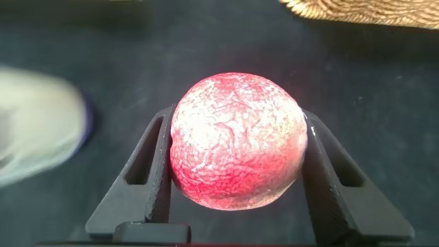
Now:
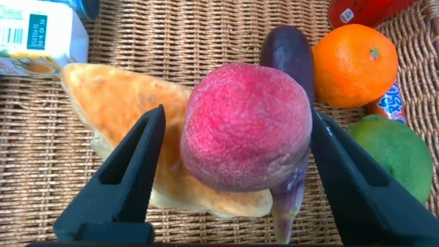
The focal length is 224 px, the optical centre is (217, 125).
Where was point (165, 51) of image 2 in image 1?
out of view
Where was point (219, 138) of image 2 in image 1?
moved
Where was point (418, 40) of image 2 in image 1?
out of view
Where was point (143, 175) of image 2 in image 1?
on the gripper
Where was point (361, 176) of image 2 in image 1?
on the gripper
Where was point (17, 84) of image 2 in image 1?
out of view
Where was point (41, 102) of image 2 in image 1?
out of view
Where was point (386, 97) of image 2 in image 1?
out of view
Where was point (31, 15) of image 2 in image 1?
out of view
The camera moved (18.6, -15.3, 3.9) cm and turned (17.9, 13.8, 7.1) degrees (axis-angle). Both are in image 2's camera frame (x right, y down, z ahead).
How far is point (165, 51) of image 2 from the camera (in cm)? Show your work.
In image 1: out of view, so can't triangulate
Estimated depth ≈ 20.2 cm
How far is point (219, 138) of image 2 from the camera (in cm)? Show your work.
In image 1: it moved, so can't triangulate
Estimated depth ≈ 9.0 cm
